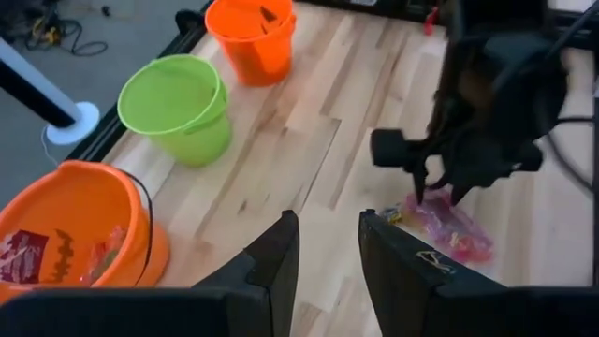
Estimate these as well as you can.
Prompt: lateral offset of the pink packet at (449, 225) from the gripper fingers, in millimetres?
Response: From here, 187 mm right.

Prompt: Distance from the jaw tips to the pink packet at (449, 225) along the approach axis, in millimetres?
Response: Still 260 mm.

